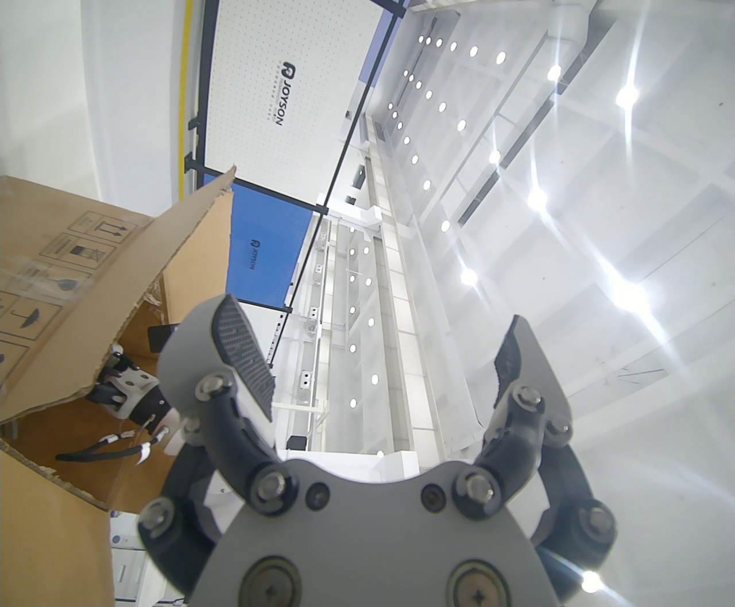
> What's the range from the camera to the spot at (607, 279)? In feet, please. No need to be exact. Digits only.
11
> What's the range from the camera to the spot at (144, 43)? In feet, please. No need to be exact. Digits only.
4
> What's the range from the camera to the spot at (666, 242)? In feet, please. No need to be exact. Digits only.
9
> What's the range from the camera to the spot at (526, 182)? In feet, please. No need to be exact. Digits only.
15
> What's the range from the camera to the spot at (537, 295)? In feet, please. No need to be exact. Digits only.
14
> What's the range from the camera to the spot at (200, 11)? In feet, please. No need to be exact. Digits only.
5
